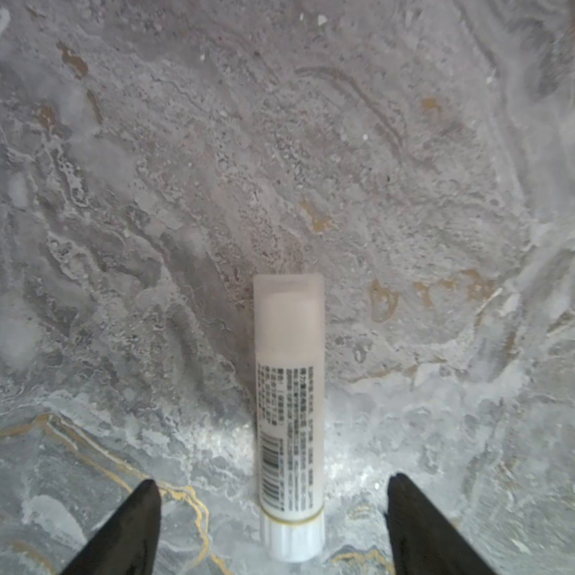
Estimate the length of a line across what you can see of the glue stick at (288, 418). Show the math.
Actual span ≈ 2.4 cm
Endpoints: (256, 419), (323, 418)
Span in pixels = √((323 - 256)² + (419 - 418)²) = 67 px
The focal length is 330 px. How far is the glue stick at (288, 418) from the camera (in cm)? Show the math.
Depth = focal length × actual span / span in pixels = 330 × 2.4 / 67 = 11.8 cm
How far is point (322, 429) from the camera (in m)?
0.12
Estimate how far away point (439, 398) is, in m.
0.15
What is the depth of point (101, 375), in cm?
12.6
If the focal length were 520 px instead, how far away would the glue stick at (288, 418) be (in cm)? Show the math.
Depth = focal length × actual span / span in pixels = 520 × 2.4 / 67 = 18.6 cm
